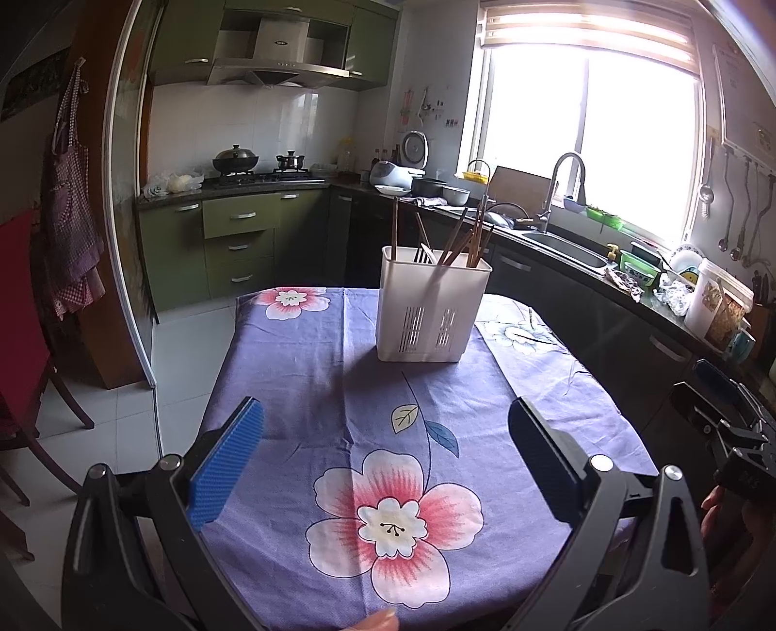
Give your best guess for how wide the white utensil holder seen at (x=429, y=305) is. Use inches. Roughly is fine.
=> 6 in
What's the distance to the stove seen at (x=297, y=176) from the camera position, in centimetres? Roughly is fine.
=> 189 cm
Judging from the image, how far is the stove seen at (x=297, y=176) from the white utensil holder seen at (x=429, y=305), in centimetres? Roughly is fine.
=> 192 cm
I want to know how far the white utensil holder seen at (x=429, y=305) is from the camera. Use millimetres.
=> 396 mm
